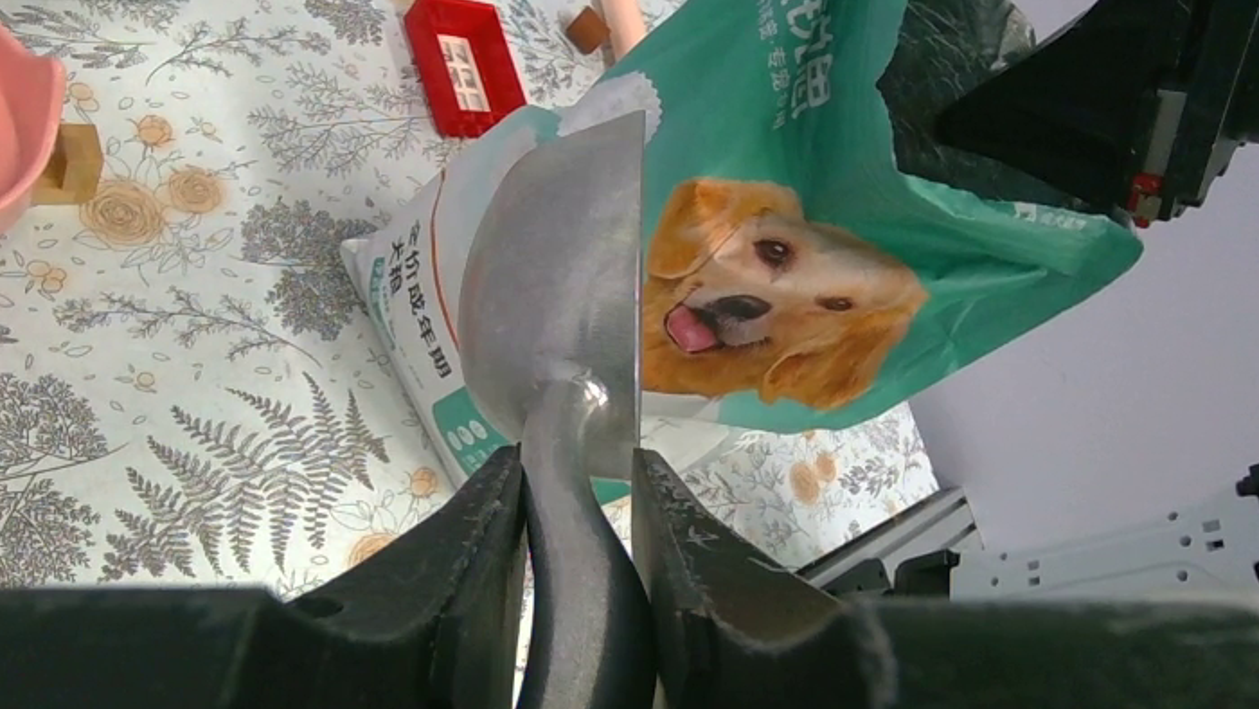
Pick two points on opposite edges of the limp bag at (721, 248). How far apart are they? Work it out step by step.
True size ≈ 16.7 cm
Edge pixels: (605, 77), (842, 426)
Apparent size = √((842 - 605)² + (426 - 77)²) = 422 px
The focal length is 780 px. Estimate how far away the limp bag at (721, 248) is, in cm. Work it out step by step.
Depth = focal length · true size / apparent size = 780 · 16.7 / 422 = 30.9 cm
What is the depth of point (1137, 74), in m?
0.242
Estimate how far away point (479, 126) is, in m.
0.561
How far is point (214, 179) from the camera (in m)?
0.446
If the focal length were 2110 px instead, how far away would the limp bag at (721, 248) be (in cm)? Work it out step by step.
Depth = focal length · true size / apparent size = 2110 · 16.7 / 422 = 83.5 cm
